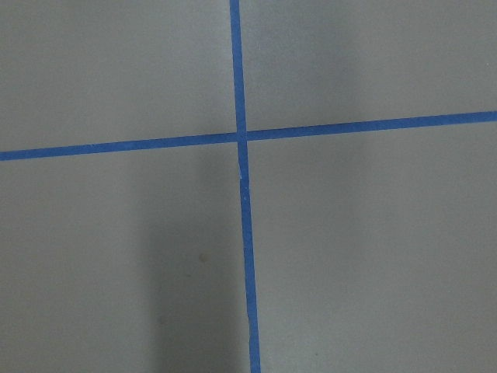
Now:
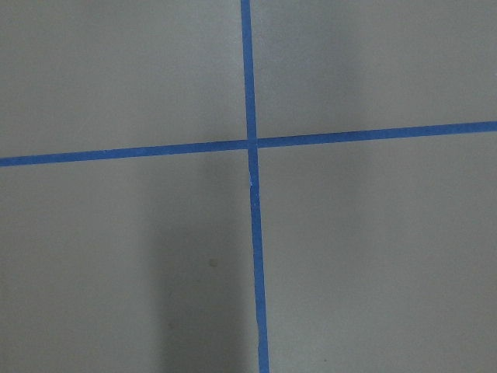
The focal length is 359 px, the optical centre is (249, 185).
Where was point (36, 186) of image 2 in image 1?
[22, 181]
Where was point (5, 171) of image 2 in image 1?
out of view
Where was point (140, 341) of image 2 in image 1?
[130, 337]
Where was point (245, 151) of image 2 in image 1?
[235, 144]
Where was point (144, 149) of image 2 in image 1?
[132, 143]
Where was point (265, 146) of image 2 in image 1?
[255, 139]
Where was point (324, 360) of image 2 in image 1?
[316, 354]
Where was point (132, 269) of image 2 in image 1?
[121, 264]
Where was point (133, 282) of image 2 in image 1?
[122, 278]
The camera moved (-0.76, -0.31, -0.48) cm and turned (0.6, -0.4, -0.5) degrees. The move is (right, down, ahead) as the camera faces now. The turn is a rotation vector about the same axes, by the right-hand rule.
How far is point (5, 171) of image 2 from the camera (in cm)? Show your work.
In image 1: out of view, so can't triangulate
Estimated depth ≈ 40.0 cm
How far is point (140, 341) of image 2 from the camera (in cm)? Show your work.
In image 1: (130, 337)
Lens distortion: small
With the camera's turn undone = (130, 337) rotated by (-0.6, 0.4, 0.5) degrees = (131, 340)
Parallax in x = 131 - 140 = -9 px, too small to triangulate
Estimated depth ≈ 37.0 cm
